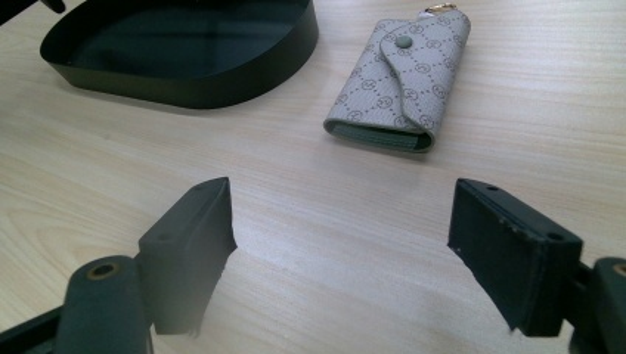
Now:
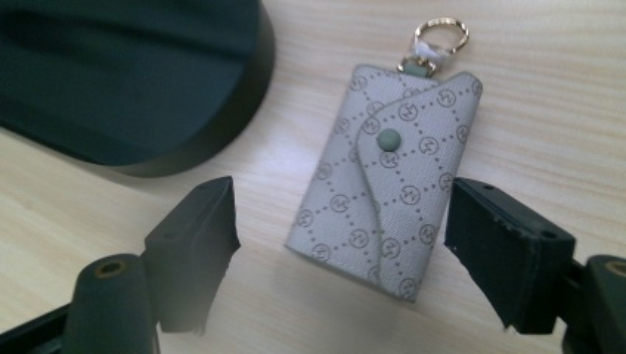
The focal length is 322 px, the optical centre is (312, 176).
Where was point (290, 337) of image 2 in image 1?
[325, 197]
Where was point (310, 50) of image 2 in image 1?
[343, 32]
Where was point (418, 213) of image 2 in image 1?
[430, 77]
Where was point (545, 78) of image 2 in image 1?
[517, 27]
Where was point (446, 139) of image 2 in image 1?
[446, 40]
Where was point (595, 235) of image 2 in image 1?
[579, 104]
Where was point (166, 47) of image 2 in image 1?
[236, 40]
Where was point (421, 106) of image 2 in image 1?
[425, 26]
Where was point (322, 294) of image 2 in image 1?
[354, 164]
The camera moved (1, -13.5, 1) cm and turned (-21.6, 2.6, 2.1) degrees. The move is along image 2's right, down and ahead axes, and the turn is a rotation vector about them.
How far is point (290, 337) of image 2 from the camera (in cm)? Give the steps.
Same point in image 1: (325, 197)
Lens distortion: small
With the camera's turn undone = (325, 197) rotated by (21.6, -2.6, -2.1) degrees = (309, 72)
Shift in y = 72 - 337 = -265 px
Pixels from centre = 72 - 176 = -104 px
Depth = (focal length · move down - pixels from centre · move ahead) / shift = (322 · (-13.5) - (-104) · 1) / (-265) = (-4347 - (-104)) / (-265) = -4243 / (-265) = 16.0 cm
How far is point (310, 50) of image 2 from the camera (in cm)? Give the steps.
Same point in image 1: (343, 32)
Lens distortion: small
With the camera's turn undone = (343, 32) rotated by (21.6, -2.6, -2.1) degrees = (326, -154)
Shift in y = -154 - 50 = -204 px
Pixels from centre = -154 - 176 = -330 px
Depth = (focal length · move down - pixels from centre · move ahead) / shift = (322 · (-13.5) - (-330) · 1) / (-204) = (-4347 - (-330)) / (-204) = -4017 / (-204) = 19.7 cm
